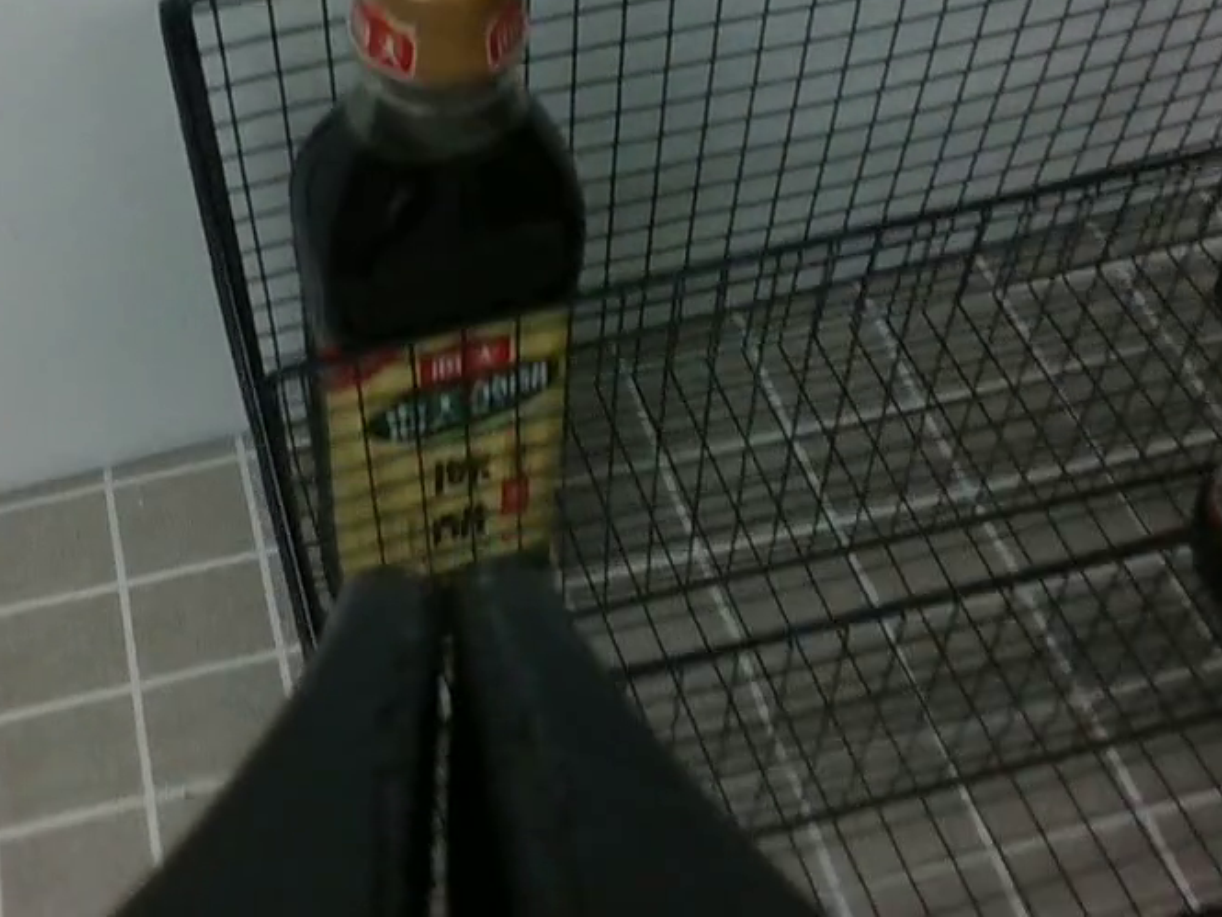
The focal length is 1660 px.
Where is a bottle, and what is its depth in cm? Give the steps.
Position in the image: (438, 188)
Edges: (299, 248), (584, 222)
Span in pixels = √((584 - 299)² + (248 - 222)²) = 286 px
True span ≈ 6.3 cm
Distance = focal length · true span / span in pixels = 1660 · 6.3 / 286 = 36.6 cm
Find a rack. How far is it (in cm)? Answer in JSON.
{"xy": [984, 74], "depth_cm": 52.5}
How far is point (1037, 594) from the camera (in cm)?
54.2
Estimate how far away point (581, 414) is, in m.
0.596
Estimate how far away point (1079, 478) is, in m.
0.569
